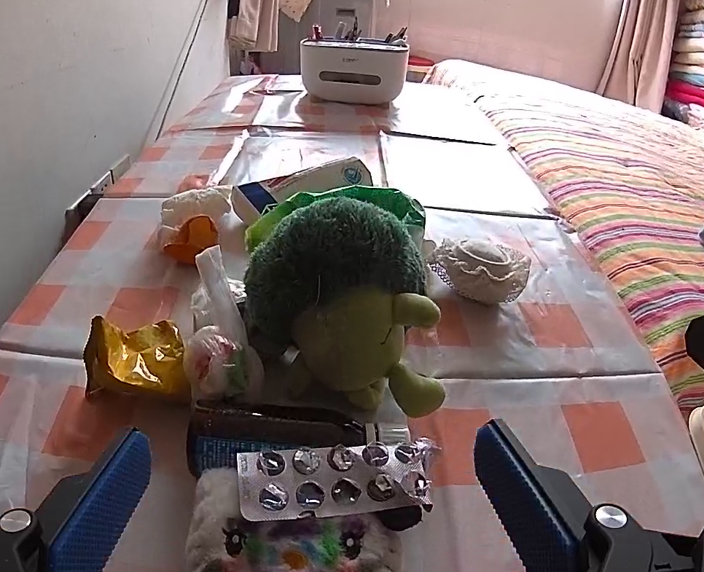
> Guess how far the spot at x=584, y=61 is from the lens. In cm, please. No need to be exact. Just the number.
235
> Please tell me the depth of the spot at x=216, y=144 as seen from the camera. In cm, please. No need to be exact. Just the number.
61
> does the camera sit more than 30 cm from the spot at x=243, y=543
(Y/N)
N
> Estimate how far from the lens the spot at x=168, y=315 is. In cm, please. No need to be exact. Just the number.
32
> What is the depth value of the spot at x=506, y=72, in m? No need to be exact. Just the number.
1.34
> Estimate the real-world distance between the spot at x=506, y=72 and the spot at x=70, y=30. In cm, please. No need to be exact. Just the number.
130
